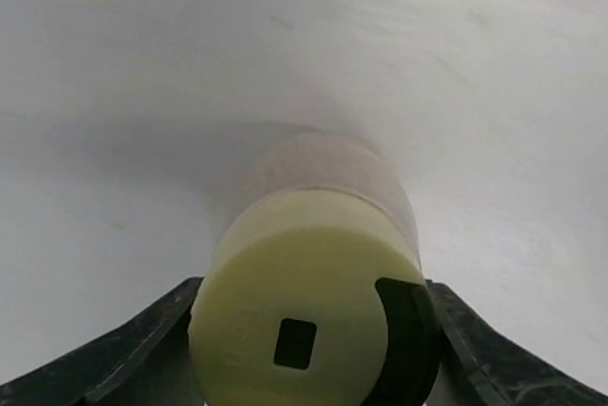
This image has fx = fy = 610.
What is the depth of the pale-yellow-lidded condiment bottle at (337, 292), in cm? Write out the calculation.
Actual size ≈ 4.4 cm
Endpoints: (190, 327), (422, 272)
Size in the image = sqrt((422 - 190)^2 + (327 - 272)^2) = 238 px
Depth = focal length * actual size / size in the image = 610 * 4.4 / 238 = 11.3 cm
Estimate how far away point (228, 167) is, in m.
0.226
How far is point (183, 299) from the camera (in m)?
0.128
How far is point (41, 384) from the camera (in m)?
0.083
